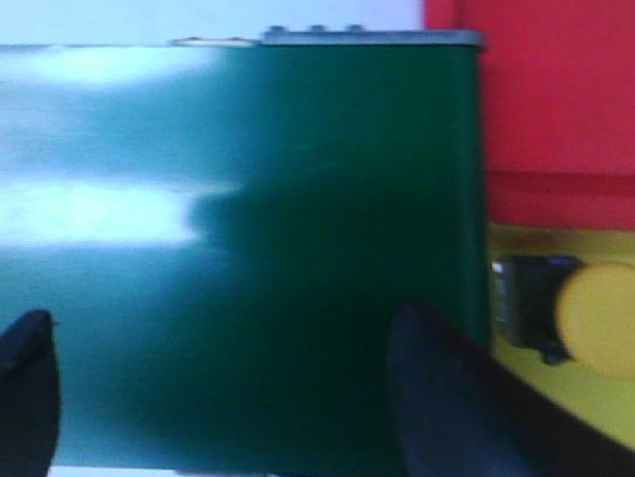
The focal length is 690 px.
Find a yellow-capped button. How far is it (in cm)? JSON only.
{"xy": [613, 309], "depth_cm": 23.1}
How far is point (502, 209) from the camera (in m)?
0.279
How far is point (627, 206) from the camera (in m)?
0.276
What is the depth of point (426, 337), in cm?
9.8
